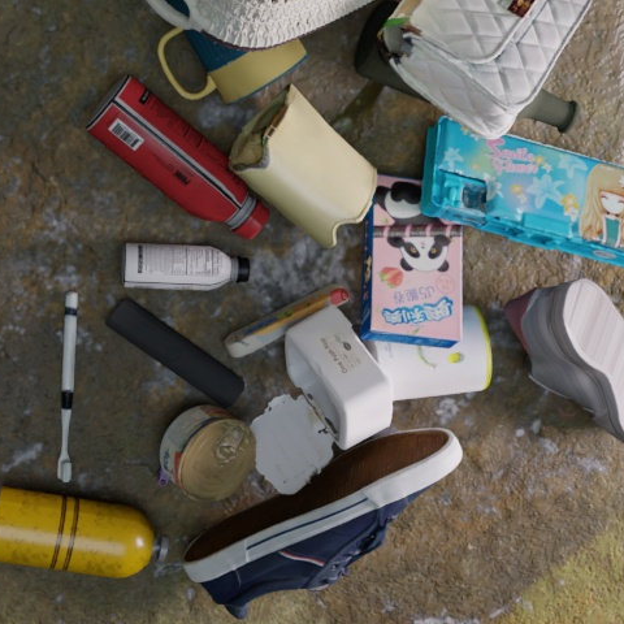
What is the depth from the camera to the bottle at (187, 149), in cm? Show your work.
Edge pixels: (105, 99), (262, 229)
Physical size across the line of sight ≈ 18.0 cm
Size in pixels = √((262 − 105)² + (229 − 99)²) = 204 px
Focal length ≈ 1190 px
Distance = focal length × physical size ÷ size in pixels = 1190 × 18.0 ÷ 204 = 105.0 cm
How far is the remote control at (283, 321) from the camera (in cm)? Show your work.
Edge pixels: (227, 351), (348, 290)
Physical size across the line of sight ≈ 12.8 cm
Size in pixels = √((348 − 227)² + (351 − 290)²) = 136 px
Distance = focal length × physical size ÷ size in pixels = 1190 × 12.8 ÷ 136 = 112.0 cm
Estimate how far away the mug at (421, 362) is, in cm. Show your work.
Edge pixels: (383, 372), (488, 333)
Physical size across the line of sight ≈ 10.7 cm
Size in pixels = √((488 − 383)² + (372 − 333)²) = 112 px
Distance = focal length × physical size ÷ size in pixels = 1190 × 10.7 ÷ 112 = 113.7 cm
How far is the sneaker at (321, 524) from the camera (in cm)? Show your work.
Edge pixels: (205, 591), (460, 448)
Physical size across the line of sight ≈ 28.0 cm
Size in pixels = √((460 − 205)² + (591 − 448)²) = 292 px
Distance = focal length × physical size ÷ size in pixels = 1190 × 28.0 ÷ 292 = 114.1 cm
